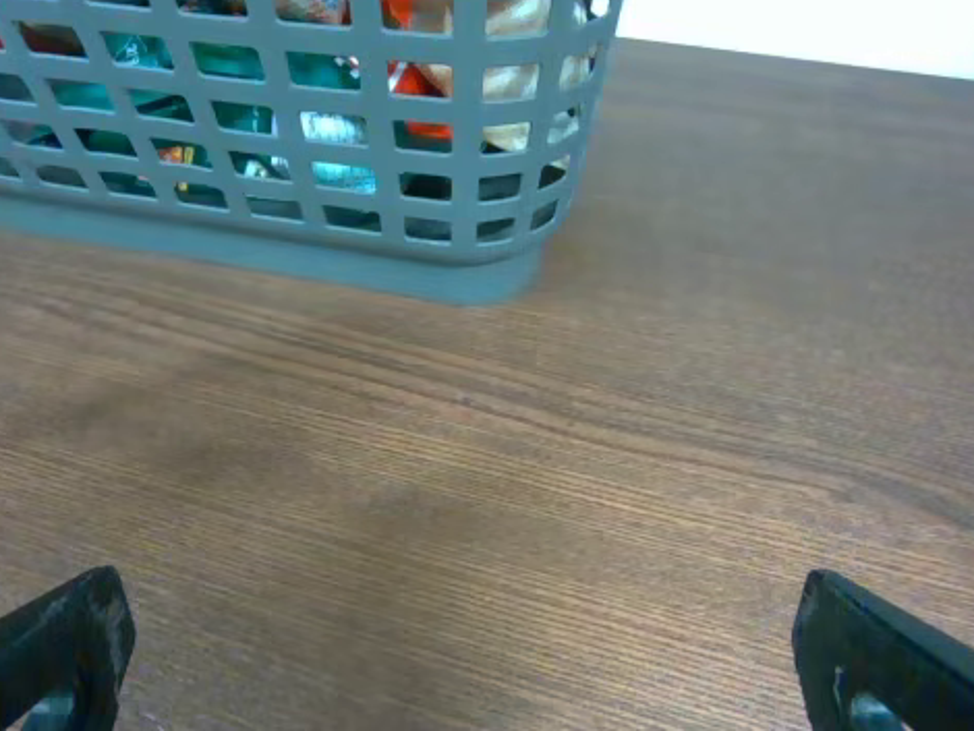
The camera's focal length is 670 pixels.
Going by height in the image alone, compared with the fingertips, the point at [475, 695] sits lower.
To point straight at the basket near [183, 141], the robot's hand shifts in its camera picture up.
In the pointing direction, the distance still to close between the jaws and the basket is 8.8 in.
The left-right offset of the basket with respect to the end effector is 4.8 in left.
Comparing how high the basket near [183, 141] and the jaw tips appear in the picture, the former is higher.
